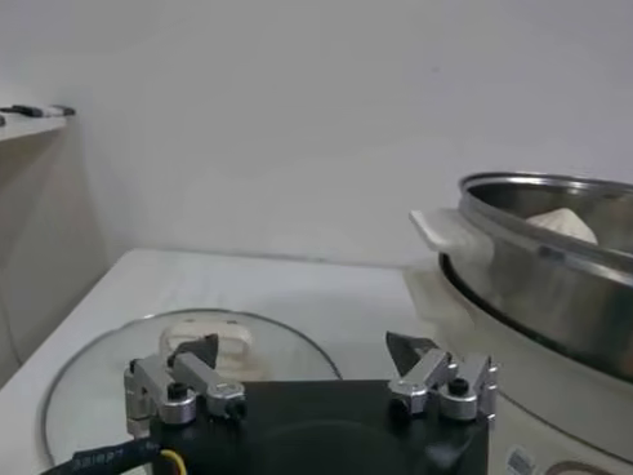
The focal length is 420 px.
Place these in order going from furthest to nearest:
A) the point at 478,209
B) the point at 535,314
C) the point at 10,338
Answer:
the point at 10,338 → the point at 478,209 → the point at 535,314

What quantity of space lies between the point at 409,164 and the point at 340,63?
19.0 cm

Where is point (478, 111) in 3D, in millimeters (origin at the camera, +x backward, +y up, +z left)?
(-673, 193, -248)

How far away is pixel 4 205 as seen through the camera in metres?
0.675

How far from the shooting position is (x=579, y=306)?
0.870 feet

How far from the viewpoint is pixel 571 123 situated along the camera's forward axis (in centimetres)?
68.6

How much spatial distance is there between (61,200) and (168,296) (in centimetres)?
29.1

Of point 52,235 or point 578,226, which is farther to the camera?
point 52,235

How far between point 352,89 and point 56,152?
485mm

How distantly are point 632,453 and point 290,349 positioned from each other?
0.313 meters

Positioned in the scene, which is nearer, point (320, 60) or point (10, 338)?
point (320, 60)

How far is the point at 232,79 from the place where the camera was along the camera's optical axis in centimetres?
63.6

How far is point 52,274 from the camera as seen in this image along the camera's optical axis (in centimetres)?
72.1

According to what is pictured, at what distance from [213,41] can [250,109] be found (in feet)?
0.359

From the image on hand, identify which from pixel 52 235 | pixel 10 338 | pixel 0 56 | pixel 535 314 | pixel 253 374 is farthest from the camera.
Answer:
pixel 10 338

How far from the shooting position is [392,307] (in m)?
0.617

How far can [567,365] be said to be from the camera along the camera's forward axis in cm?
27.3

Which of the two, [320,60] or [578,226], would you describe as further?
[320,60]

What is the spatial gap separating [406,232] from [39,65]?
2.107 ft

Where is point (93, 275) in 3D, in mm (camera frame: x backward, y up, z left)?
(-727, -68, 401)

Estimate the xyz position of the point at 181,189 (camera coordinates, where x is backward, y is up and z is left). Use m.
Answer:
(-0.688, 0.080, 0.226)

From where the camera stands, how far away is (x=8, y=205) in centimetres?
67.6

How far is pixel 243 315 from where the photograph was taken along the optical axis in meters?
0.541
